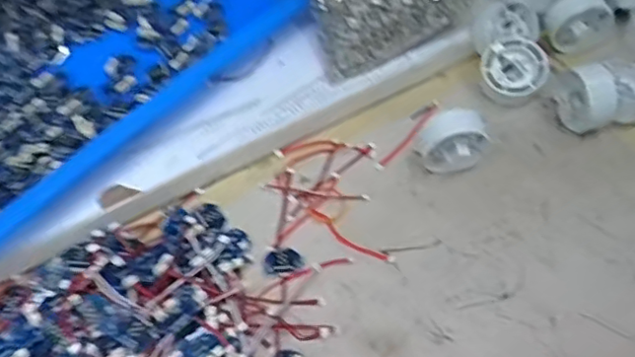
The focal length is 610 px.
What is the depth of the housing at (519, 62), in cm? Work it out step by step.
Edges: (480, 66), (549, 66)
Real size ≈ 5.8 cm
Size in pixels = 549 − 480 = 69 px
Depth = focal length × real size ÷ size in pixels = 610 × 5.8 ÷ 69 = 51.3 cm
